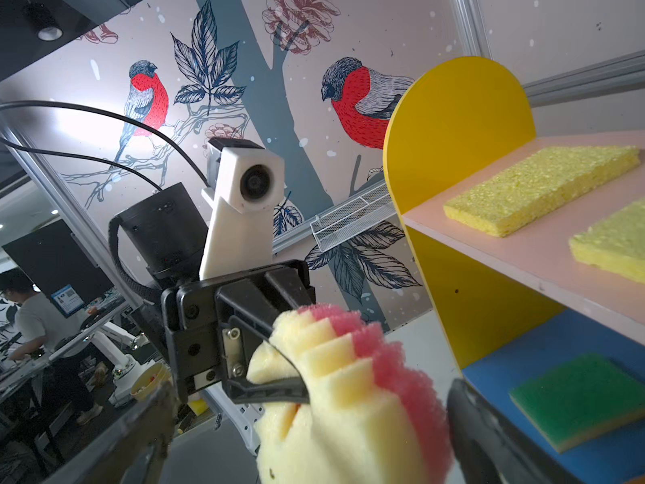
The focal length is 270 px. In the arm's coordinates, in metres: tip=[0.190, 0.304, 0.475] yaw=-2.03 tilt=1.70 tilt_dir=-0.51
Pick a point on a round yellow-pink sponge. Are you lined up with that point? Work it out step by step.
Round yellow-pink sponge: pixel (344, 398)
Where the gripper would land if it went straight down: (309, 393)
Offset right in the picture ≈ 0.012 m
Offset up in the picture ≈ -0.005 m
Picture right, in the arm's axes = (cos(yaw), sin(yaw)) = (cos(-2.03), sin(-2.03)) = (-0.443, -0.896)
Picture up, in the arm's axes = (-sin(yaw), cos(yaw)) = (0.896, -0.443)
Move = offset right · picture right + offset up · picture up = 0.012 · (-0.443, -0.896) + (-0.005) · (0.896, -0.443) = (-0.010, -0.009) m
Target = tip + move = (0.190, 0.304) + (-0.010, -0.009) = (0.180, 0.295) m
Distance to move = √((-0.010)² + (-0.009)²) = 0.013 m
Lined up (within 0.02 m)? 0.013 < 0.02, so yes
